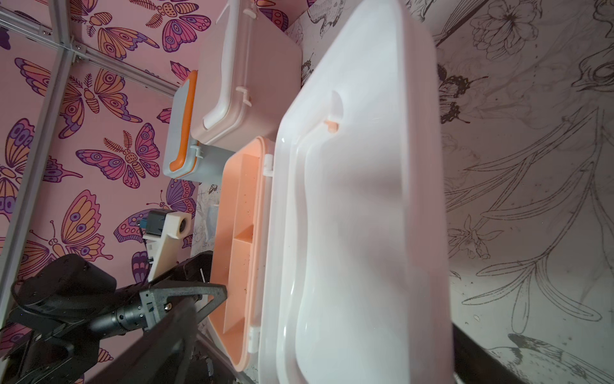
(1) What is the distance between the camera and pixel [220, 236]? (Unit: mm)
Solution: 323mm
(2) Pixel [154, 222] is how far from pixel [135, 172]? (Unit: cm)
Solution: 55.1cm
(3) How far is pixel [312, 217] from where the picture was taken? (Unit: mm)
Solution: 171mm
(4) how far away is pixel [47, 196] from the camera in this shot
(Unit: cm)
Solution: 57.1cm
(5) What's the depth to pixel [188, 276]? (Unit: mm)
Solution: 311mm
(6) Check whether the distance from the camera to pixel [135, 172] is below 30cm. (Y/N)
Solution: N
